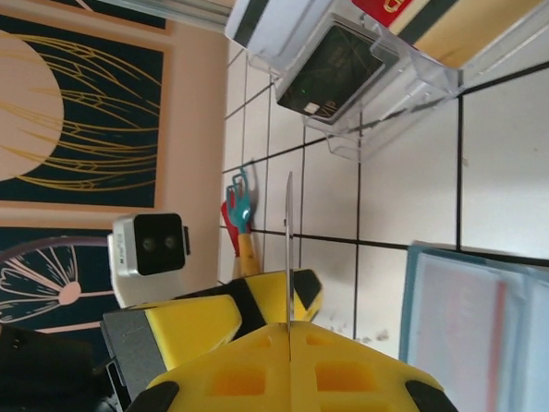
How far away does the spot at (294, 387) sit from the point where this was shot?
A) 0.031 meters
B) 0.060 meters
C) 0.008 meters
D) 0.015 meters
B)
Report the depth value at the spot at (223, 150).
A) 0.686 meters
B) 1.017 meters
A)
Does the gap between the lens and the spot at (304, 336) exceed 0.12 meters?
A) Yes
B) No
B)
